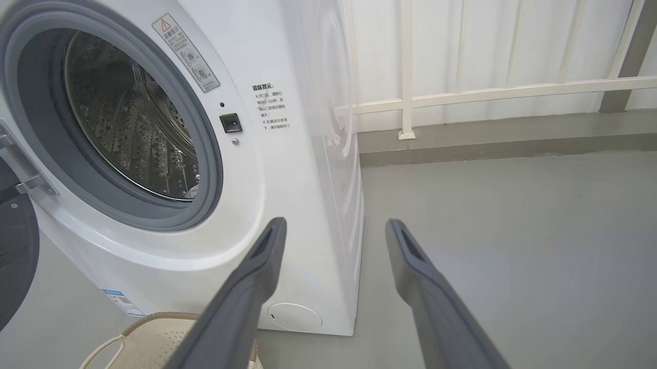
[INFO] depth at point (521,281) (inches): 20.4
[INFO] camera depth of point (522,24) (inches): 31.4
[INFO] larger camera distance point (247,56) or point (427,108): point (427,108)
[INFO] z offset point (409,126) from point (54,134) (inches): 25.7
[INFO] point (375,128) camera range (inches): 44.0
[INFO] direct distance point (427,108)–point (375,128) (inches): 9.3
[INFO] d(point (54,134), point (522,24)) (inches): 49.2
